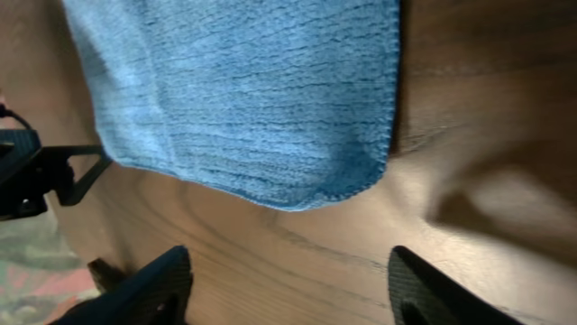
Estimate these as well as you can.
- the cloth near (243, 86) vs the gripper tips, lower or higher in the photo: higher
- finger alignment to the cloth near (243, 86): left 0.020 meters, up 0.046 meters
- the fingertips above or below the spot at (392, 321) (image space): above
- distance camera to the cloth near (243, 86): 0.135 meters
